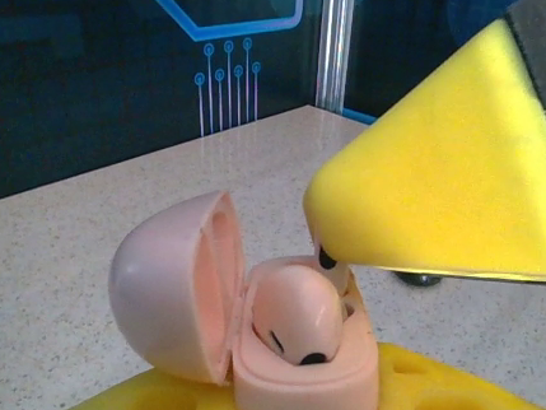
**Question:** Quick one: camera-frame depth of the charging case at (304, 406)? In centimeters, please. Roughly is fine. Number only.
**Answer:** 6

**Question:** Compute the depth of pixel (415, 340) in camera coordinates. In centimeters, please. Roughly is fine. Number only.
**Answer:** 39

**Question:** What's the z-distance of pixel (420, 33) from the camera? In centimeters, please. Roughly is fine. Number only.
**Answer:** 76

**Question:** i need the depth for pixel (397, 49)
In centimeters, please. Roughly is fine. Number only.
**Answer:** 79

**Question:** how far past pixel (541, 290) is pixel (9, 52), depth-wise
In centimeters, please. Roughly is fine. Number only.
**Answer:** 7

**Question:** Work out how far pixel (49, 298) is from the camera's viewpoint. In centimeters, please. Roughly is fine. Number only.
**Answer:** 42

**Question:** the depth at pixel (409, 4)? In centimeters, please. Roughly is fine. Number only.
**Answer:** 75

